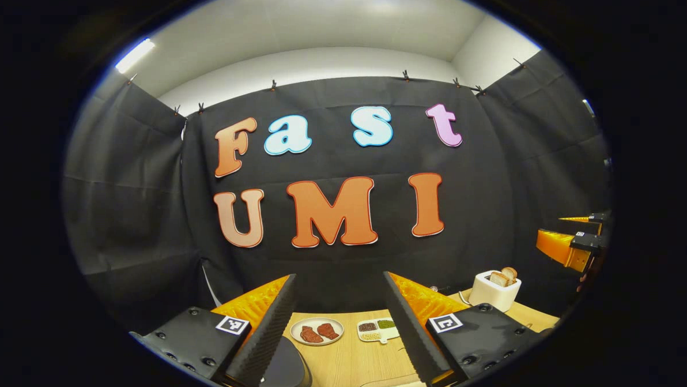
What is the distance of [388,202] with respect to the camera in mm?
752

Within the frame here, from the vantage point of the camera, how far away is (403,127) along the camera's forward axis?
78.6 cm

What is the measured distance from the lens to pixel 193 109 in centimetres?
89.6

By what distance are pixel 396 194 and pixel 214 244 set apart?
1007 mm

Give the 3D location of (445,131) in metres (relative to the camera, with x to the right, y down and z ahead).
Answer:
(0.512, -0.350, 0.769)

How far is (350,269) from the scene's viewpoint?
74.3 cm

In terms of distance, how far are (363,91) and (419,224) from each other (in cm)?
78.8

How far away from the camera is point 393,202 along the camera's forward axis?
0.750m

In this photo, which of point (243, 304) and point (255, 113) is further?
point (255, 113)

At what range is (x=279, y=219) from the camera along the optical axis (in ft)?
2.492

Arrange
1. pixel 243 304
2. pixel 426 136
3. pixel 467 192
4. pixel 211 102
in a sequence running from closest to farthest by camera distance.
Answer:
pixel 243 304
pixel 467 192
pixel 426 136
pixel 211 102

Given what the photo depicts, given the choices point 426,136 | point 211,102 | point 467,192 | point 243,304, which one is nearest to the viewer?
point 243,304

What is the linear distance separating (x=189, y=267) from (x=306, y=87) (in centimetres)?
132.0

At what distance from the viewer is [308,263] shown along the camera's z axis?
0.743 metres

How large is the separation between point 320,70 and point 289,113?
1.521 feet

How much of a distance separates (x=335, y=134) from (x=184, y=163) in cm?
95.4

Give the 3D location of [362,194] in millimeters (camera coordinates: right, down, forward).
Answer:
(77, 3, 751)

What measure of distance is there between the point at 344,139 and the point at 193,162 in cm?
92.8

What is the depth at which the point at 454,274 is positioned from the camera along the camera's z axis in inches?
24.88

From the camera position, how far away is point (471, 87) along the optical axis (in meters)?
0.824

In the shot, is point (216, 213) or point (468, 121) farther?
point (216, 213)

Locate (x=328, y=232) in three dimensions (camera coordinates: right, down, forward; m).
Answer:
(-0.063, 0.184, 0.743)
